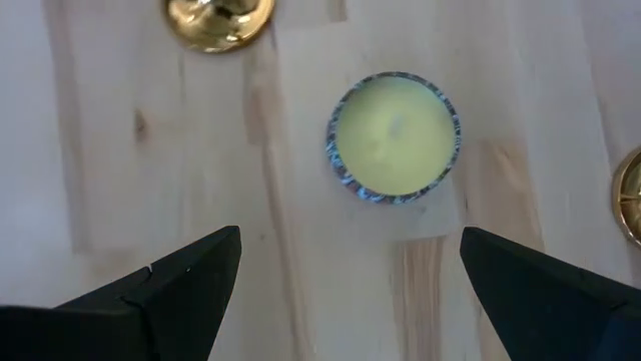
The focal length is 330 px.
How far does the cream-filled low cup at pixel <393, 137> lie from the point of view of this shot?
6 in.
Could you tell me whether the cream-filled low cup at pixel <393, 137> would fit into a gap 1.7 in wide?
No.
